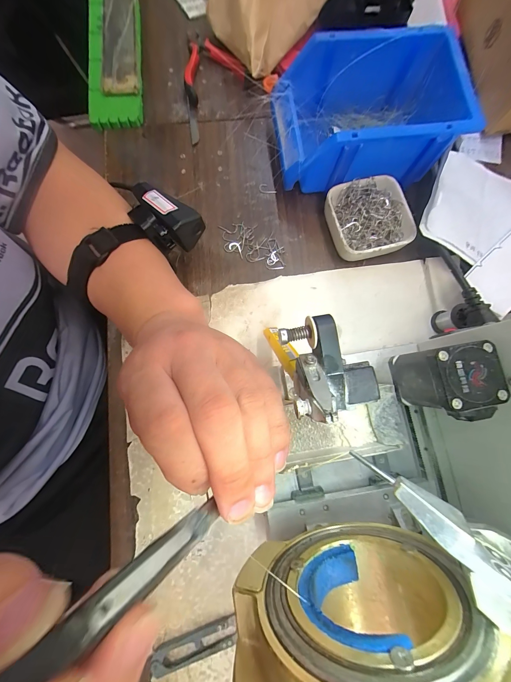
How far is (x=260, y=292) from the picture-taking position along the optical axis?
0.934ft

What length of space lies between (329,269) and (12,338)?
1.073 ft

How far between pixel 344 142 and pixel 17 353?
36.7cm

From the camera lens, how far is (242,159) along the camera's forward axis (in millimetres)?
319

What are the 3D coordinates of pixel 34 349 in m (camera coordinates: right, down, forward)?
(-0.220, 0.009, 0.261)

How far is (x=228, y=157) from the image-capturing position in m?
0.318

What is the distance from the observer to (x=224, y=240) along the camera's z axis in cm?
30.1

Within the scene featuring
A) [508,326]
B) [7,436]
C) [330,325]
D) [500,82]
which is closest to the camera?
[330,325]

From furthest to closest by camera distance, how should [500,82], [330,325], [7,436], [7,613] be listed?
[500,82]
[7,436]
[330,325]
[7,613]

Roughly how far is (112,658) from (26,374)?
27.1 cm

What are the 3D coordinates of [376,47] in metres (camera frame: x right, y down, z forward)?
(0.122, -0.296, 0.265)

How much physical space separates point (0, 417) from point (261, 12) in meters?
0.541

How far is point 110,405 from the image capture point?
0.266 m

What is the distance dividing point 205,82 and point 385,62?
0.214 meters

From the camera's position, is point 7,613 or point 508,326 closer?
point 7,613

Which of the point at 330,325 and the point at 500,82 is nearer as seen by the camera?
the point at 330,325

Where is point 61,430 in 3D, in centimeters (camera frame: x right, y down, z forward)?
(-22.4, 10.3, 30.3)

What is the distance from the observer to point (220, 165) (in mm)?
314

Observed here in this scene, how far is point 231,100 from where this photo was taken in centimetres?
33.6

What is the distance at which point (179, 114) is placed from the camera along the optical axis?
1.096 feet

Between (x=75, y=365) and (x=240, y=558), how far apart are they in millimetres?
275

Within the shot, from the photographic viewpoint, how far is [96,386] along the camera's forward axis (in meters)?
0.360

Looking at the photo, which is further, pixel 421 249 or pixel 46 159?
pixel 421 249
